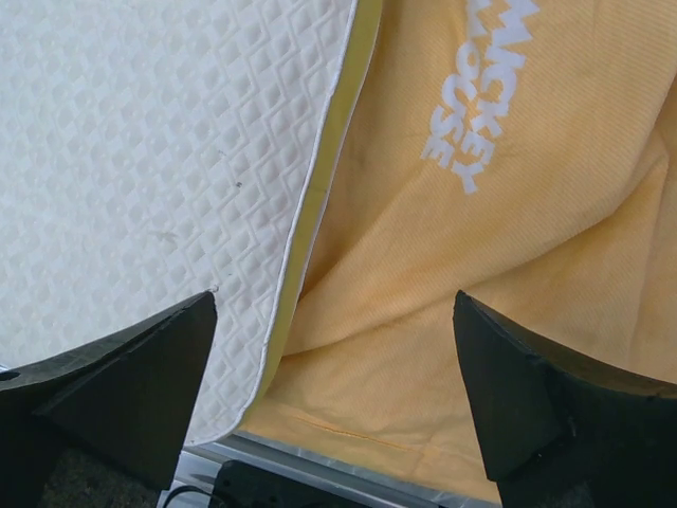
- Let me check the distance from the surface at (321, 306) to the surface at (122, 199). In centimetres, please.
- 14.1 centimetres
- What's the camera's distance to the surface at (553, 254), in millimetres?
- 276 millimetres
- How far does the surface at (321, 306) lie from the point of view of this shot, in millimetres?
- 293 millimetres
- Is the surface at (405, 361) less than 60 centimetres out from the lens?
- yes
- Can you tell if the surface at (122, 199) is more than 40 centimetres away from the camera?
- no
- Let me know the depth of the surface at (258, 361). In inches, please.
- 9.6 inches
